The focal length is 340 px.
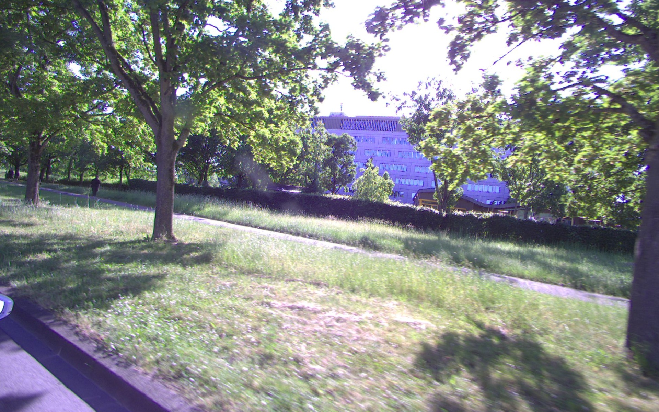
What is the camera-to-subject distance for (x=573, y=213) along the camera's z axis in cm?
1290

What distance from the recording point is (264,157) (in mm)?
13187

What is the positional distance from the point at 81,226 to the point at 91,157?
39749 millimetres

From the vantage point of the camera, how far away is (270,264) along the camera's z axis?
6.70m

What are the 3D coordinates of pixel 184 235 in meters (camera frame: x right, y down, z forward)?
(-4.50, 0.60, 10.40)

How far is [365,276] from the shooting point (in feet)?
20.6

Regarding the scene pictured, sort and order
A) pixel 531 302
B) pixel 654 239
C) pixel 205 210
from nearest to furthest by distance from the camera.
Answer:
pixel 654 239 → pixel 531 302 → pixel 205 210

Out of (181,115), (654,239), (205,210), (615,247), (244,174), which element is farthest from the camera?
(244,174)

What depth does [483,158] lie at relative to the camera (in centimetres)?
830

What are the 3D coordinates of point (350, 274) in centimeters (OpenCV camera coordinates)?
(37, 108, 640)

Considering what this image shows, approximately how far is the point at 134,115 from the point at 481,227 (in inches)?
1024

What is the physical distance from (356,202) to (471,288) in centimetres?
2495

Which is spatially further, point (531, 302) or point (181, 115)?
point (181, 115)

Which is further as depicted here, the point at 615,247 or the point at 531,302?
the point at 615,247

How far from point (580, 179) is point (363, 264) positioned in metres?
10.4

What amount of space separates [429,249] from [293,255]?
7.50 metres

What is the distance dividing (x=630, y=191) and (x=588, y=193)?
232 centimetres

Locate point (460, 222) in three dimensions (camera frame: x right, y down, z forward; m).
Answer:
(10.71, 0.57, 28.05)

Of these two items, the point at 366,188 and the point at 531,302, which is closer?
the point at 531,302

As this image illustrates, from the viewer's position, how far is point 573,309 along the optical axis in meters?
5.06

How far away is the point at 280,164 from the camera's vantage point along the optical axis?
519 inches

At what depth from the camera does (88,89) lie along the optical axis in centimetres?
987

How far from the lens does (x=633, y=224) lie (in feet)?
92.9
